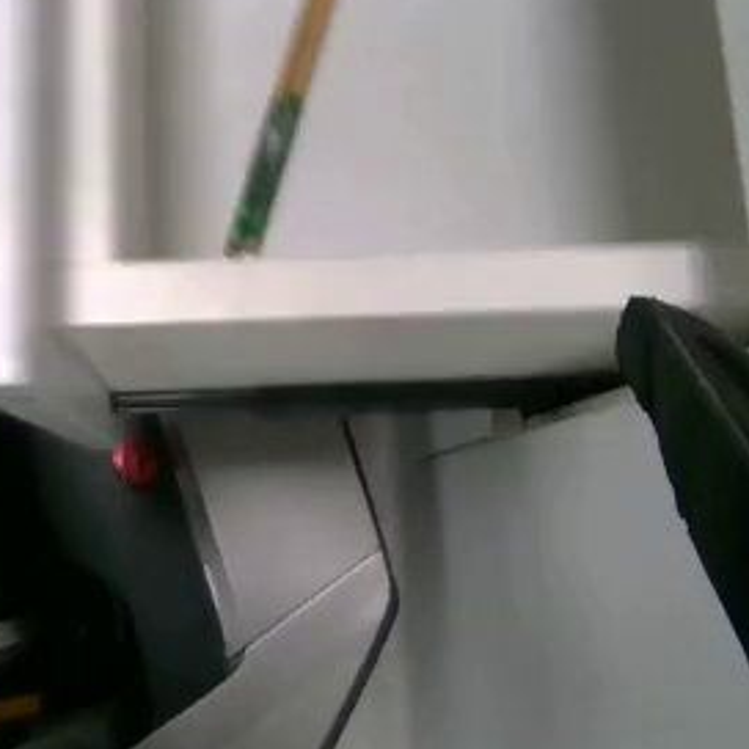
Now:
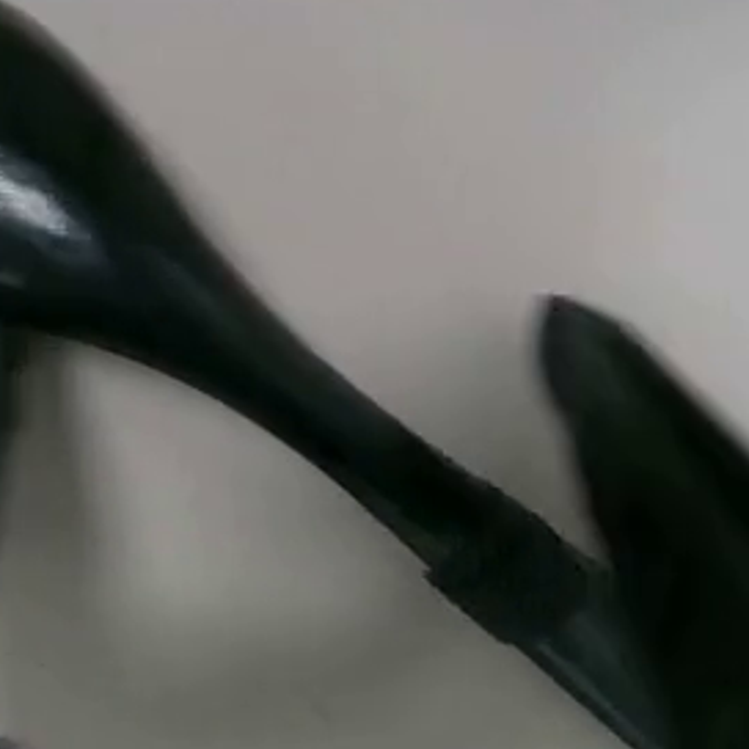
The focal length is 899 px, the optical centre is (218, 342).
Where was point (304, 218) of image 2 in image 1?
out of view
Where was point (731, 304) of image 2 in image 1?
out of view
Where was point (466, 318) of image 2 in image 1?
out of view
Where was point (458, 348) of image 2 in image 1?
out of view
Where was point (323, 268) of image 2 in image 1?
out of view
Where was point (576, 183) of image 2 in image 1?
out of view
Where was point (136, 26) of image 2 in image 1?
out of view
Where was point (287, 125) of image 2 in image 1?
out of view
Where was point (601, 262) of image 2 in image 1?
out of view
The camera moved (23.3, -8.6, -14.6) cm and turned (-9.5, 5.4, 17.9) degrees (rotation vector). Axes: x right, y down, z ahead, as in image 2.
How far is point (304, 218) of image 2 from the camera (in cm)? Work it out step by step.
Same point in image 1: out of view, so can't triangulate
Estimated depth ≈ 12.2 cm
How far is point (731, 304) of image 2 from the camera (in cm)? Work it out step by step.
Same point in image 1: out of view, so can't triangulate
Estimated depth ≈ 12.9 cm
